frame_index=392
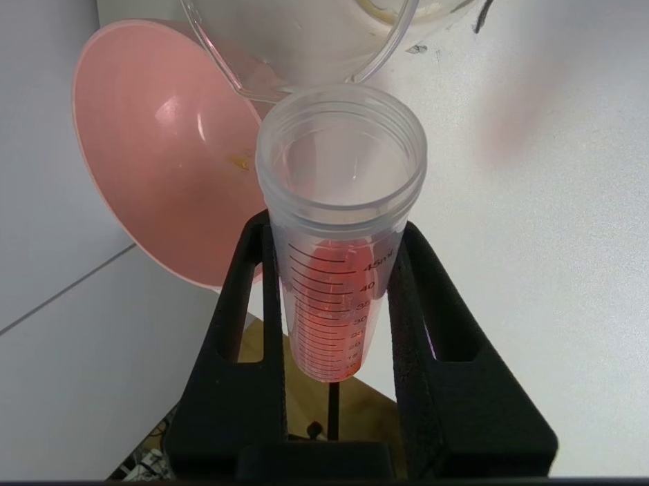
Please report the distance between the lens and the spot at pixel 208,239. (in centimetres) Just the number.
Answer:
29.2
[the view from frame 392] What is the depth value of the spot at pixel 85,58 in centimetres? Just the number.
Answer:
21.9
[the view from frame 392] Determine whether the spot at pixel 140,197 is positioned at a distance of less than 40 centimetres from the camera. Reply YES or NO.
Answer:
YES
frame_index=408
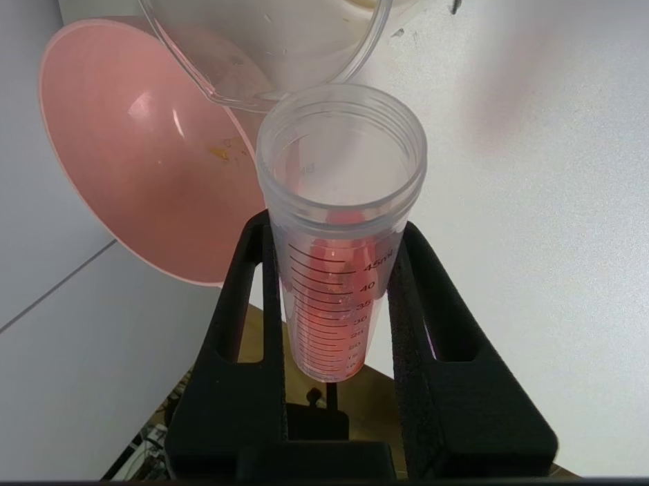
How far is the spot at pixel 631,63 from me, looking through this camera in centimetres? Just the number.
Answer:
17.9
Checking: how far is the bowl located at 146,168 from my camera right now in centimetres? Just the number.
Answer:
28.7
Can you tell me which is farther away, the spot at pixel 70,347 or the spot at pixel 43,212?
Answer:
spot at pixel 70,347
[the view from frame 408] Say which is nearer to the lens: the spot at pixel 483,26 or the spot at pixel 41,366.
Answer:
spot at pixel 483,26
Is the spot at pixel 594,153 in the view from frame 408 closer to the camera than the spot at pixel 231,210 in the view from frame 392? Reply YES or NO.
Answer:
YES
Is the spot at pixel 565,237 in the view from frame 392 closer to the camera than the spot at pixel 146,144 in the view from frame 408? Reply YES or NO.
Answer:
YES
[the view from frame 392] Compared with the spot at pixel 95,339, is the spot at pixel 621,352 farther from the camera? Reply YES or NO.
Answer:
NO
